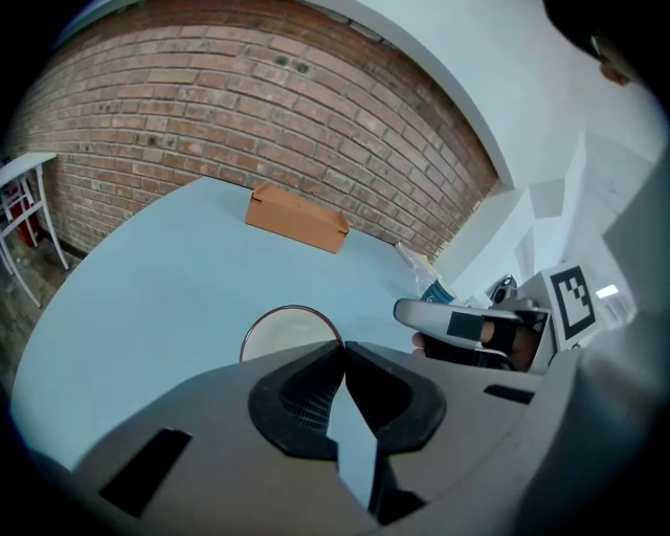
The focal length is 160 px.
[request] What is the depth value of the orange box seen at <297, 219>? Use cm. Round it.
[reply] 34
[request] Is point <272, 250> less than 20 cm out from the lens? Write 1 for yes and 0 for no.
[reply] 0
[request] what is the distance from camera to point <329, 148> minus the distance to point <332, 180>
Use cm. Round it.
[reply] -7
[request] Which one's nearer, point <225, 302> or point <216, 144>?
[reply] point <225, 302>
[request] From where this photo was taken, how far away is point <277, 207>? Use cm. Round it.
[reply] 32
